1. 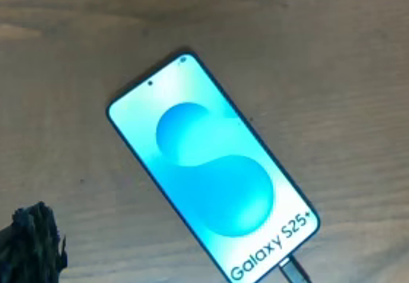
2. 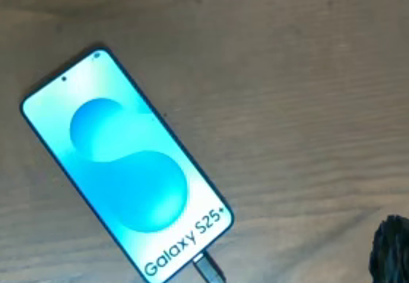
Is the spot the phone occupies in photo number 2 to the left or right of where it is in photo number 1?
left

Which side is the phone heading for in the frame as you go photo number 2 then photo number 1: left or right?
right

